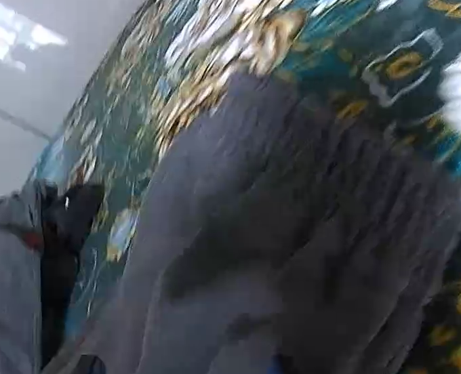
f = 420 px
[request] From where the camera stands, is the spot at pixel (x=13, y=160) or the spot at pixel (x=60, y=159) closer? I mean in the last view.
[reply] the spot at pixel (x=60, y=159)
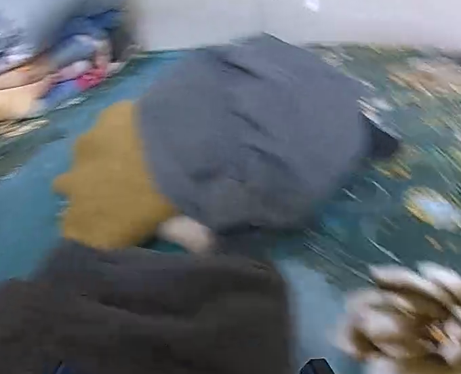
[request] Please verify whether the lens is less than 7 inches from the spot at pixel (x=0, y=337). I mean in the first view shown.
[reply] No.
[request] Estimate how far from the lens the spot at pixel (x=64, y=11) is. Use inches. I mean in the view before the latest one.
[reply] 63.7 inches.
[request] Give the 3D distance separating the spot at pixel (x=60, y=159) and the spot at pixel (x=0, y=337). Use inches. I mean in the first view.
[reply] Just about 30.1 inches.
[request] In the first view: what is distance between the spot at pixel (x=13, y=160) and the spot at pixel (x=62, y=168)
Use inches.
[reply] Somewhere around 36.9 inches.
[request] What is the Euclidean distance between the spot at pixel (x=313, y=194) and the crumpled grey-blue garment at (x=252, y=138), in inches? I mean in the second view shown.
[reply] approx 3.2 inches
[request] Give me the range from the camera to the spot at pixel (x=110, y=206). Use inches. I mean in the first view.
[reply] Roughly 20.6 inches.
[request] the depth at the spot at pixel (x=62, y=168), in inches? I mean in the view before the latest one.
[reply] That's 39.5 inches.
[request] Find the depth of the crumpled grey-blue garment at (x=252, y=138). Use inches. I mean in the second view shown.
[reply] I'd estimate 16.2 inches.
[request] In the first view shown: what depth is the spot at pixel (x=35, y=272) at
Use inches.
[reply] 17.1 inches or so.
